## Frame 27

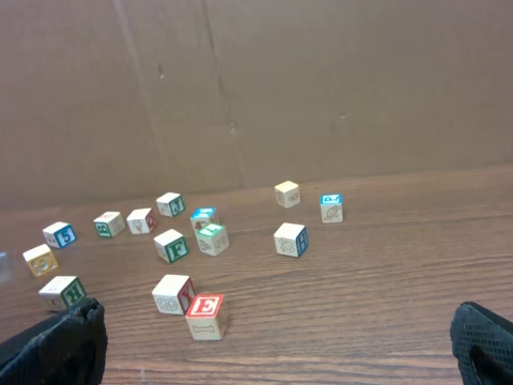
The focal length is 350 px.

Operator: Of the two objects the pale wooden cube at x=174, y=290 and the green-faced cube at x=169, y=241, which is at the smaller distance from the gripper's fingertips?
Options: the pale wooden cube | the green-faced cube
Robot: the pale wooden cube
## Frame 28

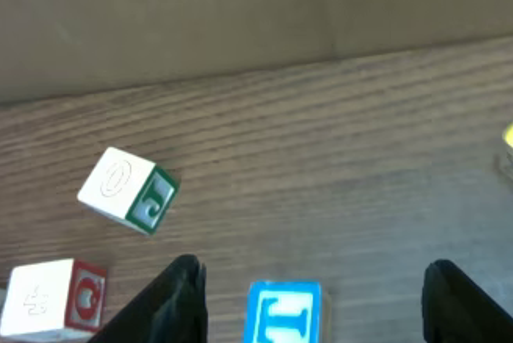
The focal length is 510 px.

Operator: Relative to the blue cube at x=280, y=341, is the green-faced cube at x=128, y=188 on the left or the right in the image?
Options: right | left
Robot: left
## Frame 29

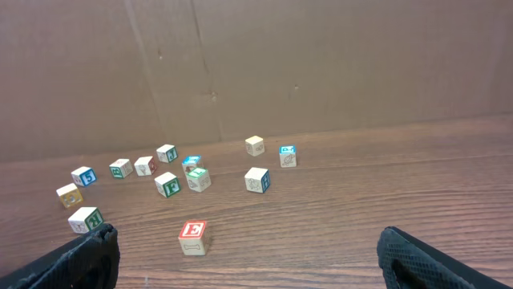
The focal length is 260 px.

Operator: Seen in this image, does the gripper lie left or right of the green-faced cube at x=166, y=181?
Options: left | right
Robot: right
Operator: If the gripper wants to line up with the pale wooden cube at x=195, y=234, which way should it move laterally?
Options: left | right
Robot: left
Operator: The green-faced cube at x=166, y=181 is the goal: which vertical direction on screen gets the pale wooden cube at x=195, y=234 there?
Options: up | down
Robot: up
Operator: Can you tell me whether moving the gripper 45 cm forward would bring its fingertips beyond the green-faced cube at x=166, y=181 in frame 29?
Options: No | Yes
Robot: Yes
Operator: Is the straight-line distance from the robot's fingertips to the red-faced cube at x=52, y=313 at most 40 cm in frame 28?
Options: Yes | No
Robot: Yes
